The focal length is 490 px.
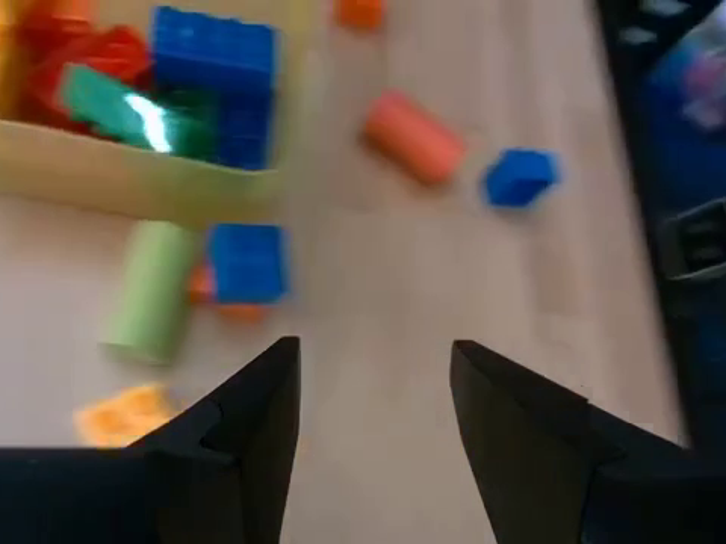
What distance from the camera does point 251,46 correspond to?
0.816 ft

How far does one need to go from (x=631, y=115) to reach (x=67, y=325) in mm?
420

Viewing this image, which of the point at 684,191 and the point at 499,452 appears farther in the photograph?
the point at 684,191

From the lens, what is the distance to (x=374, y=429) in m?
0.239

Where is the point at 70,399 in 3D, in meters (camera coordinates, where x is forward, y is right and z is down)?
(0.200, -0.127, 0.055)

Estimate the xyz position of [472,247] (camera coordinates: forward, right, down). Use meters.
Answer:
(0.304, 0.065, -0.015)

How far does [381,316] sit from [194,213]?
0.363ft

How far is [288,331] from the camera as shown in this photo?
0.244m

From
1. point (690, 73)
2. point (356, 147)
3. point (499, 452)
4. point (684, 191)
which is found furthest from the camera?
point (690, 73)

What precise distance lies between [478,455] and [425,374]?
17.1cm

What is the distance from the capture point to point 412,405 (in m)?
0.251

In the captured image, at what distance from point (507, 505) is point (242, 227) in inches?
6.35

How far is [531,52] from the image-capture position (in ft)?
1.312

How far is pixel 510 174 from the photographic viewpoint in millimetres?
300

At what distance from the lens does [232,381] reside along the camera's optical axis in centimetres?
7.9

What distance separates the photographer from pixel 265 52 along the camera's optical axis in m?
0.249

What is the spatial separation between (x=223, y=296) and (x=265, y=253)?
0.086ft

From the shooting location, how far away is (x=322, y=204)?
281mm

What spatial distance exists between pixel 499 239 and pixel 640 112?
19.5cm

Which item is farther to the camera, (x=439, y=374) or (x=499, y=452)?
(x=439, y=374)

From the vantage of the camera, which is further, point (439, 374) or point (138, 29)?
point (138, 29)

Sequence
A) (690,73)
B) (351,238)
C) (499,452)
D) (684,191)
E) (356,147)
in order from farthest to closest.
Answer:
(690,73)
(684,191)
(356,147)
(351,238)
(499,452)

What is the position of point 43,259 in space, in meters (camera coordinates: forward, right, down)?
(0.218, -0.151, -0.006)
